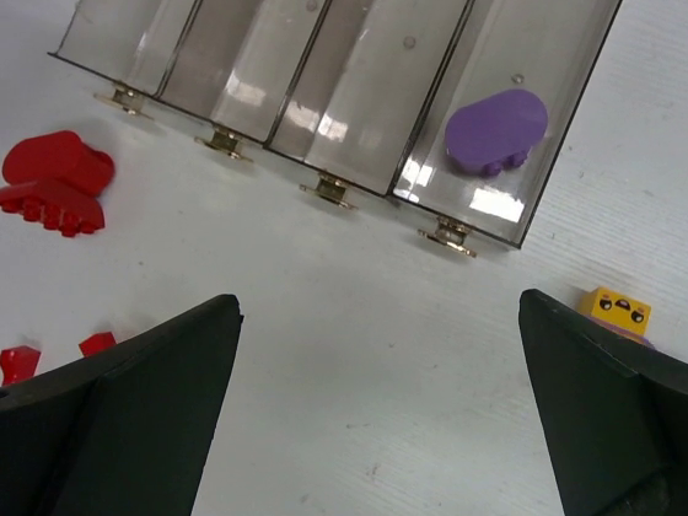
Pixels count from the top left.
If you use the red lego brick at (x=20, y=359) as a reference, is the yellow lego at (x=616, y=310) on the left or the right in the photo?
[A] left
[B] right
B
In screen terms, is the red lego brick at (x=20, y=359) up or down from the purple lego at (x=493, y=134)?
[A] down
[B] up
A
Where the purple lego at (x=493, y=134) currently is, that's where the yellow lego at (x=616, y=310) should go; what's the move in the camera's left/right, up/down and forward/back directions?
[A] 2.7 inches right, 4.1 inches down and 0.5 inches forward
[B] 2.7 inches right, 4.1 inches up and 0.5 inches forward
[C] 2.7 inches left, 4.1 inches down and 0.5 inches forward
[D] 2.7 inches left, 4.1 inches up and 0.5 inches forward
D
